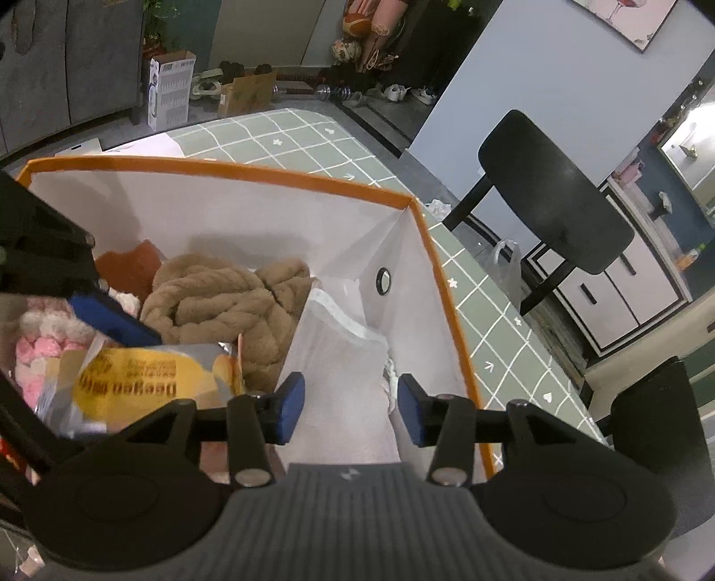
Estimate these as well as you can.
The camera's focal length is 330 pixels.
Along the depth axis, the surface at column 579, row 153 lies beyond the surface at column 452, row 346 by 1.00 m.
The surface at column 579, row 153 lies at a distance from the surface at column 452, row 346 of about 1.59 m.
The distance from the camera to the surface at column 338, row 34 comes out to 1.95 m.
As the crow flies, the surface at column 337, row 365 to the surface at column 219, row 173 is 0.15 m.
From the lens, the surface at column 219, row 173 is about 0.19 m away.
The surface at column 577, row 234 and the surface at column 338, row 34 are 2.40 m apart.
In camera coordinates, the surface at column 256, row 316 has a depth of 0.20 m.
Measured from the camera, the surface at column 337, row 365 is 0.23 m away.
